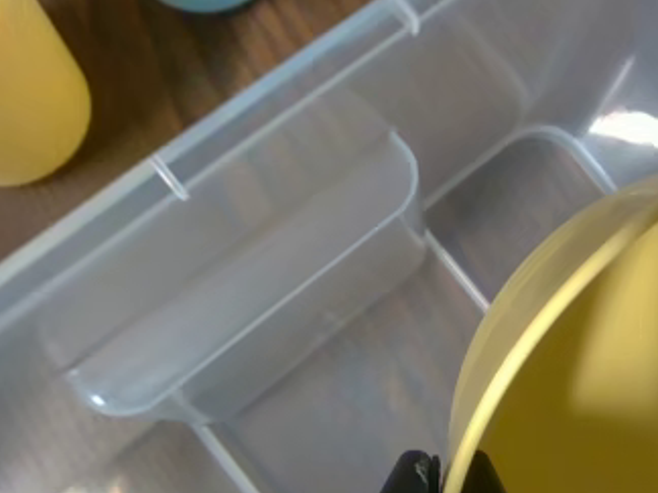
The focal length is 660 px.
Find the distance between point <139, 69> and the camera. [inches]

10.3 inches

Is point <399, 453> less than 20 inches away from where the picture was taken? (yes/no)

Yes

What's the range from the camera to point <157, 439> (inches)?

9.4 inches

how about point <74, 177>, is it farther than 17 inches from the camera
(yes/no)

No

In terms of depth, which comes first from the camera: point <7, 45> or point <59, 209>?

Point <7, 45>

